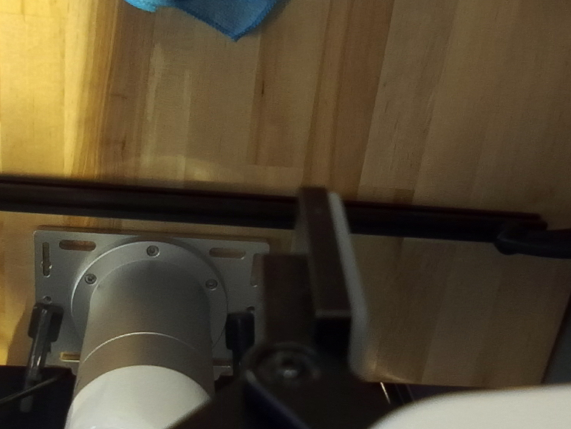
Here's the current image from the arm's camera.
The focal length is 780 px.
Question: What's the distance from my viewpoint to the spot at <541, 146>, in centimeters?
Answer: 62.8 centimeters

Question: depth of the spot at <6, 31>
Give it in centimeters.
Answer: 53.2 centimeters

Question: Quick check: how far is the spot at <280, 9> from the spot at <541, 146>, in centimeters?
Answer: 23.4 centimeters

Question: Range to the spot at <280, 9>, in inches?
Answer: 21.9 inches

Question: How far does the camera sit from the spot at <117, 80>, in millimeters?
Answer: 557 millimeters

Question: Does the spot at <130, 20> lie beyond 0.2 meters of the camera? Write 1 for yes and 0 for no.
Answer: 1

